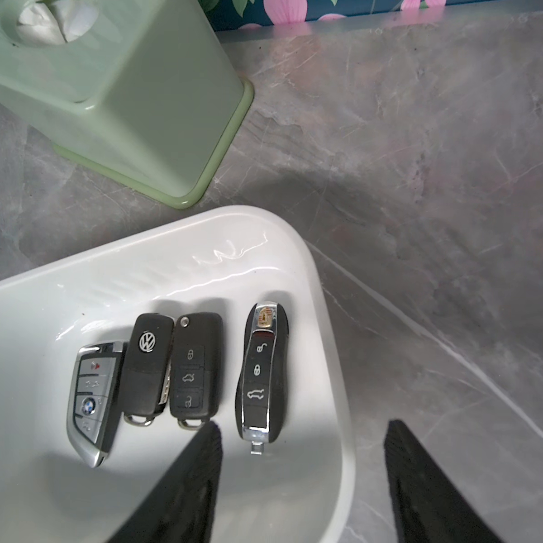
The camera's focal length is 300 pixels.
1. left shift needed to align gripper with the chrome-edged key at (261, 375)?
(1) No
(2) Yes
2
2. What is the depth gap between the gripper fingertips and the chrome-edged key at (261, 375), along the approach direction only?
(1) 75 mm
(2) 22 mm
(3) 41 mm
1
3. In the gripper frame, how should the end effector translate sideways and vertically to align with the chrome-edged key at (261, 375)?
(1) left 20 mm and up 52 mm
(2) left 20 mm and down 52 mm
2
